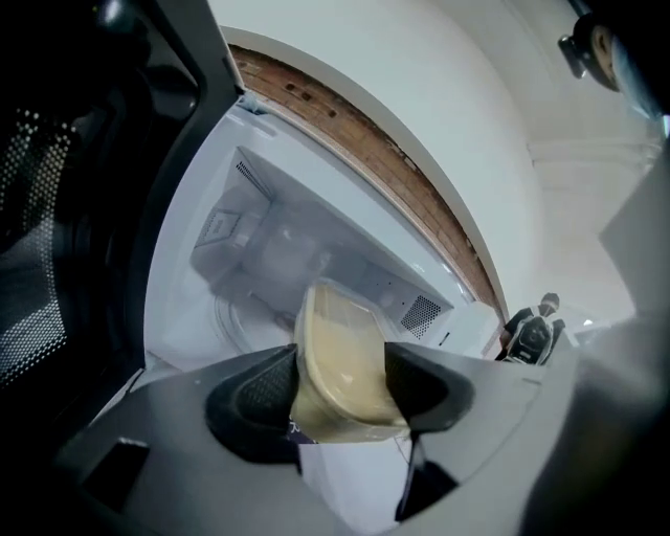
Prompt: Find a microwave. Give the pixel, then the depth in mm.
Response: <273, 252>, 349mm

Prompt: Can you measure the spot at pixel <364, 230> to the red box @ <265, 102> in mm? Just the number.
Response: No red box in view

